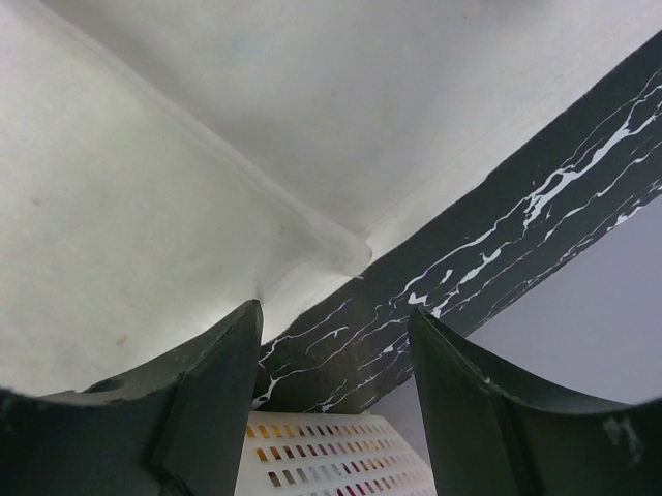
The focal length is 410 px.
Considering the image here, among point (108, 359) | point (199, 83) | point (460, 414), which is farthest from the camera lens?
point (108, 359)

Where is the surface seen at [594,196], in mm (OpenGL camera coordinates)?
(143, 31, -221)

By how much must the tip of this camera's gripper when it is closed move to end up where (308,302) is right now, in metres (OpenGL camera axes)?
(-0.010, -0.003, -0.035)

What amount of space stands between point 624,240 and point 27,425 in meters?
0.367

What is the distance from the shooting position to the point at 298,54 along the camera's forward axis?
101mm

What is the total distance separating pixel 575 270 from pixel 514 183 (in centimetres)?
17.9

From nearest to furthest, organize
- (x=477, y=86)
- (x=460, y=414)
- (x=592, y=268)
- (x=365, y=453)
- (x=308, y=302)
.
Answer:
(x=460, y=414)
(x=477, y=86)
(x=308, y=302)
(x=365, y=453)
(x=592, y=268)

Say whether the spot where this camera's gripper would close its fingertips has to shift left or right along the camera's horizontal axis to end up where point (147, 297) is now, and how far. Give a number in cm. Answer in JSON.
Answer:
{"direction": "left", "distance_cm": 6.4}

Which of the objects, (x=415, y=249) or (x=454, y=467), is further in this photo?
(x=415, y=249)

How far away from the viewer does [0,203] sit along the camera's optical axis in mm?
98

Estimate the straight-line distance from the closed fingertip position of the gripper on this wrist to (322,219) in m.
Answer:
0.032

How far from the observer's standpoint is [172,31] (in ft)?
0.282

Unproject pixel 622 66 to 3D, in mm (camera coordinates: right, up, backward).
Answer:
(110, 71, -153)

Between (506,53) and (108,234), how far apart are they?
133mm

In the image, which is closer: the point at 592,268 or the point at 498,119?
the point at 498,119

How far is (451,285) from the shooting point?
0.753 feet

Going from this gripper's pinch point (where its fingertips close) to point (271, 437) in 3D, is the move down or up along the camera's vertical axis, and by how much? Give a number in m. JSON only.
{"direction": "down", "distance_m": 0.080}

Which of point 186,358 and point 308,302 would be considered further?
point 308,302

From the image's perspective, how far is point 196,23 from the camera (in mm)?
87

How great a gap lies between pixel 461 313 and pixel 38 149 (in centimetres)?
23.8

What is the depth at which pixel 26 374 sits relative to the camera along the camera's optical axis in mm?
144

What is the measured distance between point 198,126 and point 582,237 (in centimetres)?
24.5

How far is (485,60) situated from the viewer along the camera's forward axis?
0.125 meters

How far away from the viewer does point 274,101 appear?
0.107m

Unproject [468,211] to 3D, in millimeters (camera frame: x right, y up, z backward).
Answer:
(60, 19, -183)

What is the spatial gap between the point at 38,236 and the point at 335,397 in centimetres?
21.6

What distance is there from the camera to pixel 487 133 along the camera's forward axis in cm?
15.0
